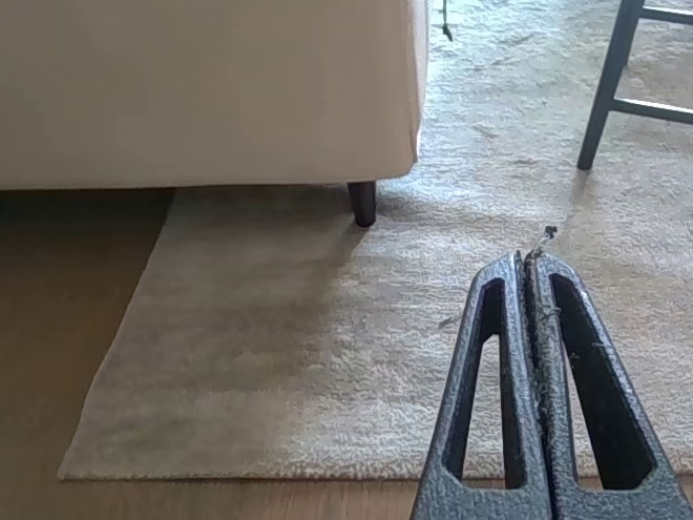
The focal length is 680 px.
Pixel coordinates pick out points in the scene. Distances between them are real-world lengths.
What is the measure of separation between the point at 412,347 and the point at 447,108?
58.0cm

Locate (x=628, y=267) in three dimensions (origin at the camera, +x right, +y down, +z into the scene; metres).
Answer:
(0.428, 0.010, 0.979)

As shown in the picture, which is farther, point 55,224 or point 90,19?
point 55,224

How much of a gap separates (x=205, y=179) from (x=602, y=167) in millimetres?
658

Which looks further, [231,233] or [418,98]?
[231,233]

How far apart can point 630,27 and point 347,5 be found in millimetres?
460

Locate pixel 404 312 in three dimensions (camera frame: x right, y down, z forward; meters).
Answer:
(0.086, 0.078, 0.987)

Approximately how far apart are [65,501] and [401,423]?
1.365 feet

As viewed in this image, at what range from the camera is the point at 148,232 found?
1.202 metres

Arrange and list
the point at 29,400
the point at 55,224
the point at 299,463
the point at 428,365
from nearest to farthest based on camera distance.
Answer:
the point at 299,463
the point at 428,365
the point at 29,400
the point at 55,224

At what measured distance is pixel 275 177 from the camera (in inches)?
39.62

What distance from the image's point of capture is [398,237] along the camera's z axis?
43.19 inches

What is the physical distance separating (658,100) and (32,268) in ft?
3.786

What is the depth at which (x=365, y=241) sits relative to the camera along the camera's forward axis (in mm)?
1104

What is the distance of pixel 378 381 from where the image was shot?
0.908 meters

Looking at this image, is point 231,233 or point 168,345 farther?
point 231,233

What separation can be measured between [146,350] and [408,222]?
0.440 meters

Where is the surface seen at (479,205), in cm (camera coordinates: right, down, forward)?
(22.3, -9.1, 112.7)

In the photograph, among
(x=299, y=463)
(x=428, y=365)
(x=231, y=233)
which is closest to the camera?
(x=299, y=463)

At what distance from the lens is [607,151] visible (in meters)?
1.179

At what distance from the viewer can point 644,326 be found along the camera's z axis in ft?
2.947

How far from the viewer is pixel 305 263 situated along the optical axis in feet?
3.572

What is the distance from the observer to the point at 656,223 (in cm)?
103.4
